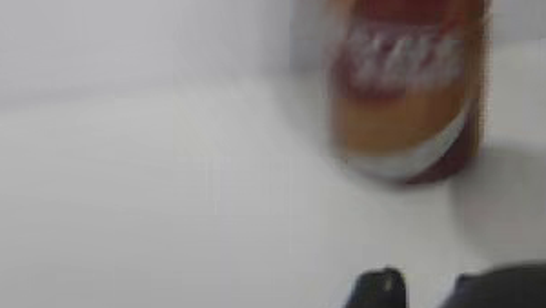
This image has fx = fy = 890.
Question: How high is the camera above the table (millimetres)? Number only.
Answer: 194

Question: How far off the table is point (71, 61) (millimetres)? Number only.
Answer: 17

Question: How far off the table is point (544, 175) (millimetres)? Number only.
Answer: 0

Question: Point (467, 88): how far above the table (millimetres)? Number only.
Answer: 39

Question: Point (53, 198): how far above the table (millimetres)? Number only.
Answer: 0

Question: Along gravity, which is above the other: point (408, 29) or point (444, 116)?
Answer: point (408, 29)

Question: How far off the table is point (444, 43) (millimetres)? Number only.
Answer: 59

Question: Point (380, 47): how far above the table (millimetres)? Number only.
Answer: 58

